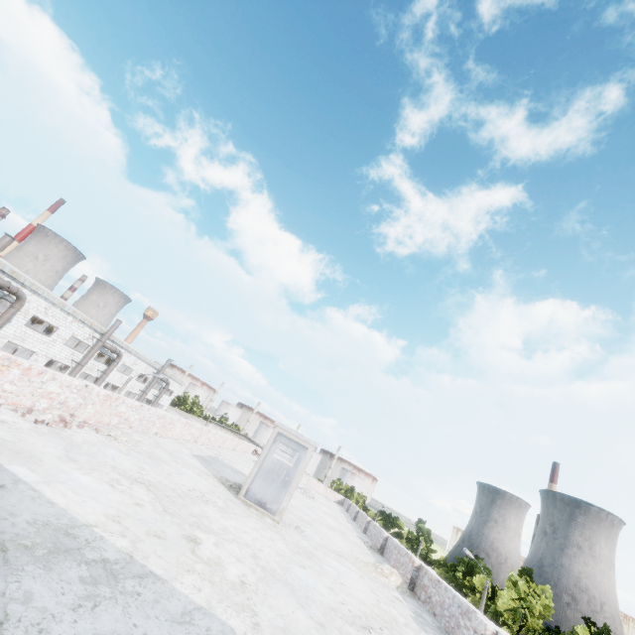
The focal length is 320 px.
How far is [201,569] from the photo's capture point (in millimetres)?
4031

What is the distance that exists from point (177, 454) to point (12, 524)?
7.95m

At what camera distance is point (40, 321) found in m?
40.4

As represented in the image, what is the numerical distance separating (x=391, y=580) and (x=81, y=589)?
371 inches

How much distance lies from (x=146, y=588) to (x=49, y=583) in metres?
0.91

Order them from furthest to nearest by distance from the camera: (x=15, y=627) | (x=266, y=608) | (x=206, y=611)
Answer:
(x=266, y=608), (x=206, y=611), (x=15, y=627)

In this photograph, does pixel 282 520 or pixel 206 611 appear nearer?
pixel 206 611

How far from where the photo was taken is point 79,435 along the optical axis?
660cm

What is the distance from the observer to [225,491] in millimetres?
9000

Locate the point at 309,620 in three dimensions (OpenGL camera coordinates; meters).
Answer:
(-0.11, -4.09, -4.29)

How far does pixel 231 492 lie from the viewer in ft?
30.5

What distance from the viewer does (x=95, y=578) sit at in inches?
111

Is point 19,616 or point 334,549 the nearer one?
point 19,616

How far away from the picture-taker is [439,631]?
285 inches

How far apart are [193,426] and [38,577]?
1301 cm

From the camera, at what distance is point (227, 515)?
689 centimetres

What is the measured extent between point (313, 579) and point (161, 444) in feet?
22.1

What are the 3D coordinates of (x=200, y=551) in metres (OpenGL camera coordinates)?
(-1.65, -3.31, -4.50)

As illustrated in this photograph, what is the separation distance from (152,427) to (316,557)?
707cm

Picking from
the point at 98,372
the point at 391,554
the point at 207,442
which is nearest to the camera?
the point at 391,554

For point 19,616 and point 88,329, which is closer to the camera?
point 19,616

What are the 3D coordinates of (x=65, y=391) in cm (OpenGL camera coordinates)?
(-556, -163, -702)

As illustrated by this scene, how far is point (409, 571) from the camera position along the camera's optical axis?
10273mm
